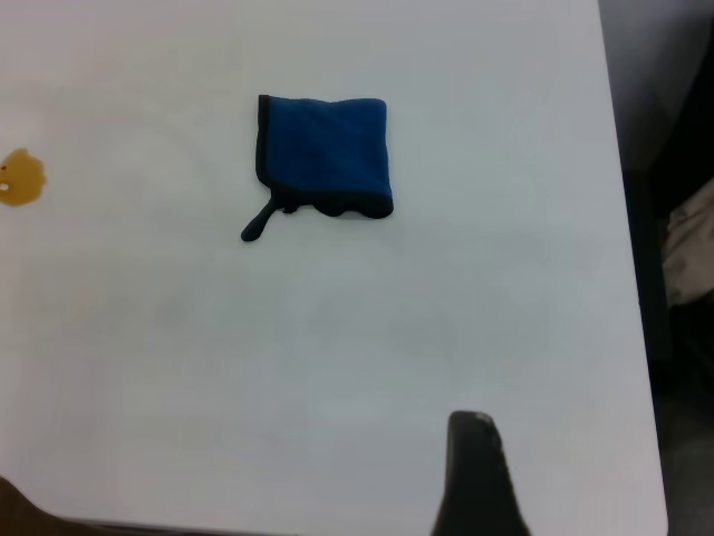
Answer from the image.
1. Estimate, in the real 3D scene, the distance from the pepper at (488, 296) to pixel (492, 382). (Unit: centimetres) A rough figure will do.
Not in frame
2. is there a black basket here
No
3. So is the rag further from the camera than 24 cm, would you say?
Yes
